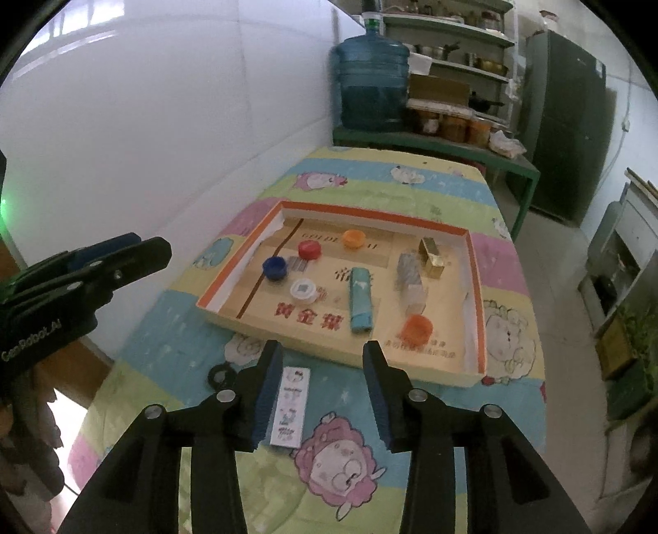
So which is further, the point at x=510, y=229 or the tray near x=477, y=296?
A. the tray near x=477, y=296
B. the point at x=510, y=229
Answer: B.
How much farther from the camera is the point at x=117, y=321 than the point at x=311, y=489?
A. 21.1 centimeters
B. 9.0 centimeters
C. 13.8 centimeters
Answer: B.
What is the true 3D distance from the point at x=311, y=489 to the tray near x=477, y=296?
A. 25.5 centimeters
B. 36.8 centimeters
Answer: A.
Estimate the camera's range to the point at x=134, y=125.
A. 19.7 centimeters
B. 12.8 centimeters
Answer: A.
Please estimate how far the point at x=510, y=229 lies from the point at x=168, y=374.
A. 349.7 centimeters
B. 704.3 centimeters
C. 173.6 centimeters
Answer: C.
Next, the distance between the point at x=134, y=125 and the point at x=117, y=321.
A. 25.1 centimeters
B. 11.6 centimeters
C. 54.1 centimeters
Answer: A.
